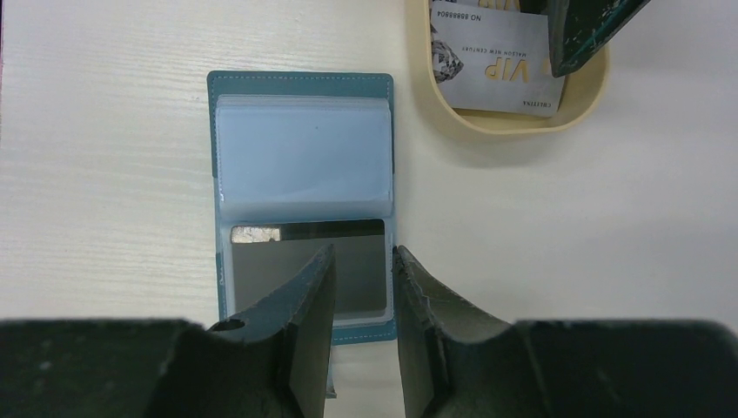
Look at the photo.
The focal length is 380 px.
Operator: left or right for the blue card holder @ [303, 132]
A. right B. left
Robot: B.
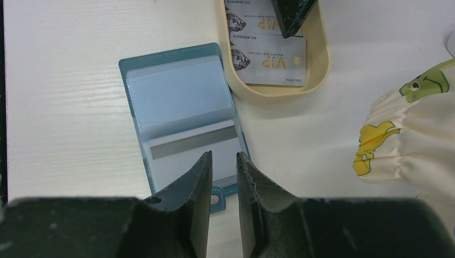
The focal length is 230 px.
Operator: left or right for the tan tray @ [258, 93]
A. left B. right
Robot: B.
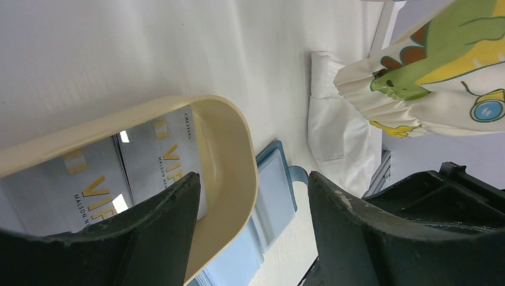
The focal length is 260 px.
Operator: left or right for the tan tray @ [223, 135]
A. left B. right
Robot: A.
